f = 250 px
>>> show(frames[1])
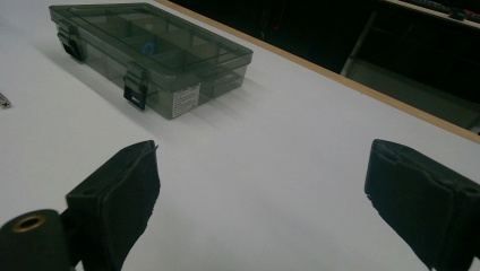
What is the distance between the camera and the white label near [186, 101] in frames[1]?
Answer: 23.7 centimeters.
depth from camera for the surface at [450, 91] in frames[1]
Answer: 137.4 centimeters.
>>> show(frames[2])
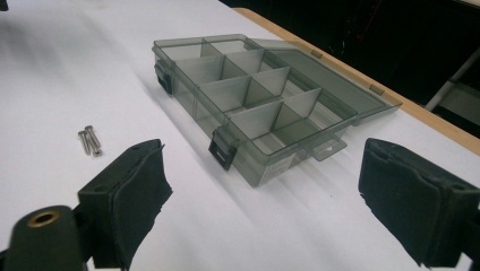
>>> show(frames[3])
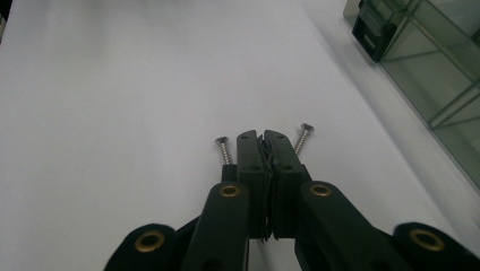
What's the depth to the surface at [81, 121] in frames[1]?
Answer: 21.2 centimeters.
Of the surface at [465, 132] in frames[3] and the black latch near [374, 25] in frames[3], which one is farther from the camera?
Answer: The black latch near [374, 25] in frames[3].
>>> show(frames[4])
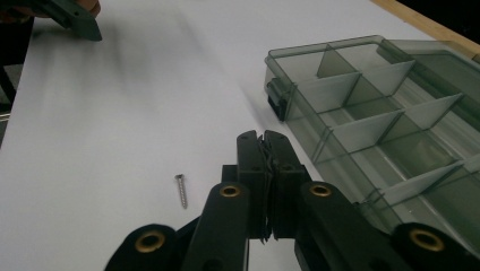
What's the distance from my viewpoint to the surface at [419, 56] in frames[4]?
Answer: 28.2 centimeters.
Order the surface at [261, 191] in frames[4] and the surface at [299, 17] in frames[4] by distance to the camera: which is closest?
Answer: The surface at [261, 191] in frames[4].
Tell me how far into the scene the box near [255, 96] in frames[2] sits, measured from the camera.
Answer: 26.1 centimeters.
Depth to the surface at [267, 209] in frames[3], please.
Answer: 8.1 centimeters.
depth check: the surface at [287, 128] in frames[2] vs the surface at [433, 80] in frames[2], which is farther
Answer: The surface at [433, 80] in frames[2].
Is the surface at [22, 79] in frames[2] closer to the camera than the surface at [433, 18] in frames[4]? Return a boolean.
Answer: True
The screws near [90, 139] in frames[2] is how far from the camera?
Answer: 20.8 centimeters.
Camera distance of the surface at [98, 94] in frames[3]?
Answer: 13.5 centimeters.
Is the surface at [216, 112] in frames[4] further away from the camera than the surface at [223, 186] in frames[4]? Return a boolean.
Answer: True
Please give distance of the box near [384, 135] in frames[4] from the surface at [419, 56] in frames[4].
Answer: 15.7 centimeters.
